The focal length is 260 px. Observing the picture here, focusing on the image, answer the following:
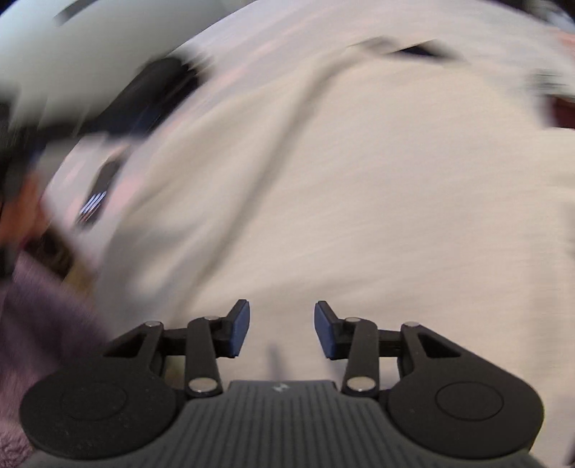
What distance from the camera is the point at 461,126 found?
282 mm

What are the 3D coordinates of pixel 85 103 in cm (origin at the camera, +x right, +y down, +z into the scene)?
(-113.1, -80.4, 107.6)

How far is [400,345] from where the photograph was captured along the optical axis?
8.5 cm

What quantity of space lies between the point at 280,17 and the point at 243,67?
1.395 ft

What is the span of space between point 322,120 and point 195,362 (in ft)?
1.129

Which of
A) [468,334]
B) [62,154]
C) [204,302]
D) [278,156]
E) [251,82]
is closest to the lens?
[468,334]

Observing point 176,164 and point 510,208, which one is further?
point 176,164

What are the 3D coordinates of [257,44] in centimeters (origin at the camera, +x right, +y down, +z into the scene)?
(-6.7, -51.8, 56.3)

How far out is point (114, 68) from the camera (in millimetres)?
1115

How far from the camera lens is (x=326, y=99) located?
360mm

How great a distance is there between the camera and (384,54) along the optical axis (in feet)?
1.311

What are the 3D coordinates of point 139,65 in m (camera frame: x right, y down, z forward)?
(-0.900, -1.111, 1.235)

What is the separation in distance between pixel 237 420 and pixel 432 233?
0.241 meters

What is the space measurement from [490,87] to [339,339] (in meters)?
0.506

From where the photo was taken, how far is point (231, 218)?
298mm

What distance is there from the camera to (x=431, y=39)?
419 mm

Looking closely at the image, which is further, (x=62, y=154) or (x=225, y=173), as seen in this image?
(x=62, y=154)

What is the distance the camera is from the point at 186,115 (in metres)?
0.456

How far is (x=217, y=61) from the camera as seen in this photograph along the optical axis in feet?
1.878

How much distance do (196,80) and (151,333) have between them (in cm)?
56.7

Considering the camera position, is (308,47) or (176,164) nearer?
(176,164)

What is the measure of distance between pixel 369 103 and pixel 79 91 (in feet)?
5.190

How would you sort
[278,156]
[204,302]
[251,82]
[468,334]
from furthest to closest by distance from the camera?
[251,82] > [278,156] > [204,302] > [468,334]
